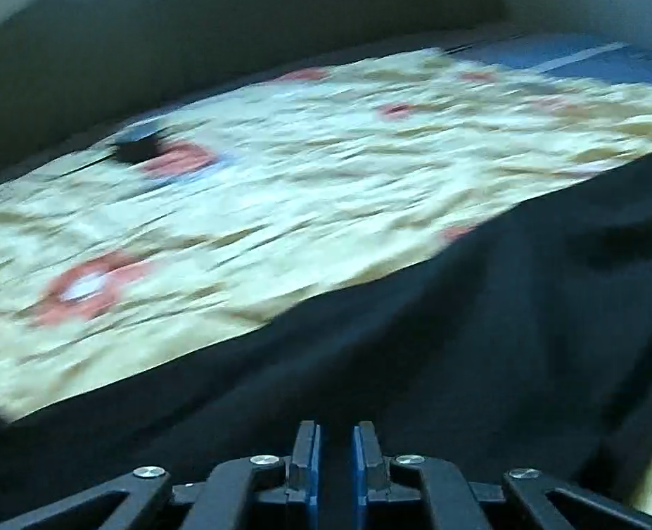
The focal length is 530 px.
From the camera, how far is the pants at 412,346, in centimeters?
It's 24.5 centimeters away.
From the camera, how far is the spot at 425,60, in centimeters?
It's 96.7 centimeters away.
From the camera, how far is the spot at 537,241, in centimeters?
It's 31.2 centimeters away.
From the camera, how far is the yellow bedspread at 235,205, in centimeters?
It's 44.3 centimeters away.
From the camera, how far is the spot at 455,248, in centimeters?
It's 31.8 centimeters away.
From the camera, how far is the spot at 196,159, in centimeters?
It's 58.3 centimeters away.
